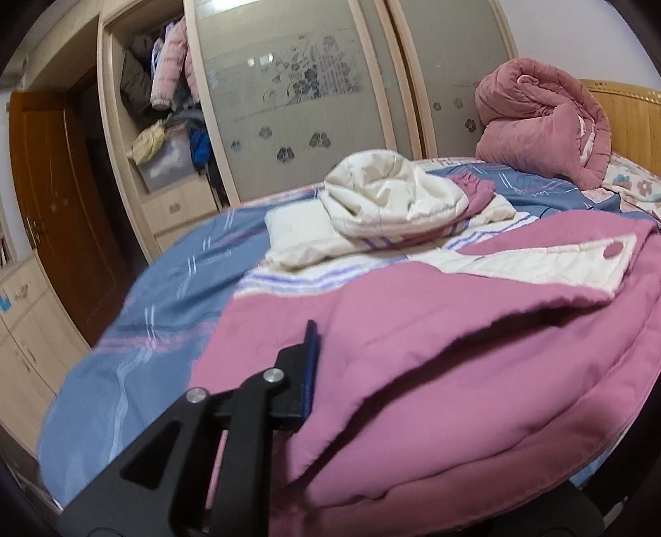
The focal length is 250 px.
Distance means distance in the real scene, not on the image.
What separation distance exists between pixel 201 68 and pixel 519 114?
4.499 ft

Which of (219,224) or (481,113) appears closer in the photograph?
(219,224)

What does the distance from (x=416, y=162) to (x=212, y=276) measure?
3.366 feet

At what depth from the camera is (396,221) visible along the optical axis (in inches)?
12.74

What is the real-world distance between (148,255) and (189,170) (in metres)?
0.507

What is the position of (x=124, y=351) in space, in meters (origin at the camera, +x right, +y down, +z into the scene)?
(-0.306, 0.132, 0.266)

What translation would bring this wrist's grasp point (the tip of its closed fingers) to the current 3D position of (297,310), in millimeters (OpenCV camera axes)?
(-35, 15, 128)

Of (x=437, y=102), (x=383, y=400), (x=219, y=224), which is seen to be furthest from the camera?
(x=437, y=102)

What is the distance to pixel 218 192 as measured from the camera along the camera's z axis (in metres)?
1.128

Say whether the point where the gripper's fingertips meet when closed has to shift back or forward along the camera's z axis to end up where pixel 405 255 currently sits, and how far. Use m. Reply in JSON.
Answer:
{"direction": "forward", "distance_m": 0.221}

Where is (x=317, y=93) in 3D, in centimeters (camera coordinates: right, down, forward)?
(-6.1, -75.1, 94.7)

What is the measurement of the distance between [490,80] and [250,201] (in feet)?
3.983

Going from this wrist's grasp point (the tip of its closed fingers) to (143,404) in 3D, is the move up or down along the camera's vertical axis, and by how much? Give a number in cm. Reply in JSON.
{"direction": "down", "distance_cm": 11.1}

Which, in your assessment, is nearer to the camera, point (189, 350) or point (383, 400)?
point (383, 400)

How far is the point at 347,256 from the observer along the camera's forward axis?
1.232ft

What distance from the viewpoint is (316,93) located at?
3.104ft

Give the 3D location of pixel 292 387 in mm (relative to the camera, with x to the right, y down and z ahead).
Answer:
(-13, 41, 75)

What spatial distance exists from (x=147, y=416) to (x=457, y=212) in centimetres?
46.8

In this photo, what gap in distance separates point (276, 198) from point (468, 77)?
1.217m

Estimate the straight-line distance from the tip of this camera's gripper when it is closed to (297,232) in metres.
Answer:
0.282

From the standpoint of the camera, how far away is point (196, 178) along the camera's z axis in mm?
1075

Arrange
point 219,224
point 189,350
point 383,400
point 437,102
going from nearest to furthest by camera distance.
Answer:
1. point 383,400
2. point 189,350
3. point 219,224
4. point 437,102

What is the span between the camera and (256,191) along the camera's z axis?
3.631 ft

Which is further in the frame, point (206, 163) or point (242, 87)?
point (206, 163)

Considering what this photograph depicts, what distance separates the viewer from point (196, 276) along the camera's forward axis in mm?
442

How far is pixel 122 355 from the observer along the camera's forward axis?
256 mm

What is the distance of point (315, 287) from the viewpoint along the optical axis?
0.318 meters
